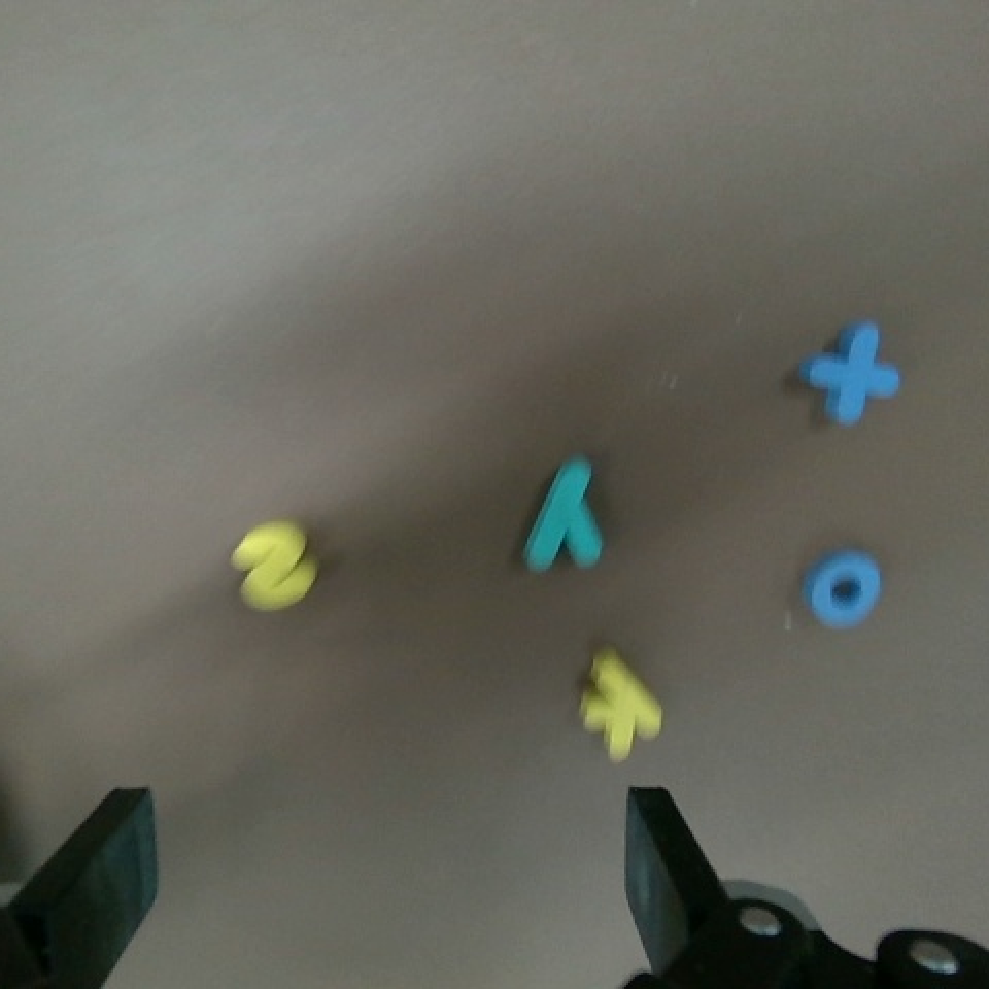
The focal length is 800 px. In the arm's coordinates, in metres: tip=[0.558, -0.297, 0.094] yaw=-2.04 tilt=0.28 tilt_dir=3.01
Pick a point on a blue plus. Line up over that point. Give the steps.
Blue plus: at (851, 376)
Going straight down, the gripper lands at: (381, 590)
Gap right in the picture: about 0.149 m
Gap up in the picture: about 0.065 m
Picture right, in the arm's axes = (cos(yaw), sin(yaw)) = (cos(-2.04), sin(-2.04)) = (-0.452, -0.892)
Picture up, in the arm's axes = (-sin(yaw), cos(yaw)) = (0.892, -0.452)
Move = gap right * picture right + gap up * picture up = 0.149 * (-0.452, -0.892) + 0.065 * (0.892, -0.452) = (-0.009, -0.162) m
New position = tip + move = (0.558, -0.297) + (-0.009, -0.162) = (0.549, -0.459) m
Length of the move = sqrt((-0.009)^2 + (-0.162)^2) = 0.162 m
Lined up before moving (within 0.02 m)? 0.162 >= 0.02, so no
